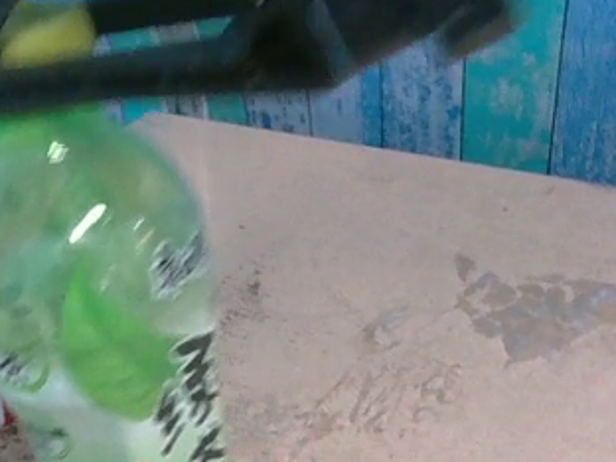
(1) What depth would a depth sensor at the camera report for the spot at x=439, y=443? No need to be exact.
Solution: Roughly 393 millimeters
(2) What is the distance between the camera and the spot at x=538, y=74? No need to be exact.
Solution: Roughly 677 millimeters
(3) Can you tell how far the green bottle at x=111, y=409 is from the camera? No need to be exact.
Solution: Roughly 189 millimeters
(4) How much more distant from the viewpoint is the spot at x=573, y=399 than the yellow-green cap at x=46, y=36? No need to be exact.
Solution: Roughly 251 millimeters
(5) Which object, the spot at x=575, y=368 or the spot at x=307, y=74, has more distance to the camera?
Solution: The spot at x=575, y=368
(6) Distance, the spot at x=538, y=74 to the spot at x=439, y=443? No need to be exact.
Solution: Roughly 393 millimeters
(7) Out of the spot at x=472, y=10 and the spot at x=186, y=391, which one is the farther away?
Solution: The spot at x=186, y=391
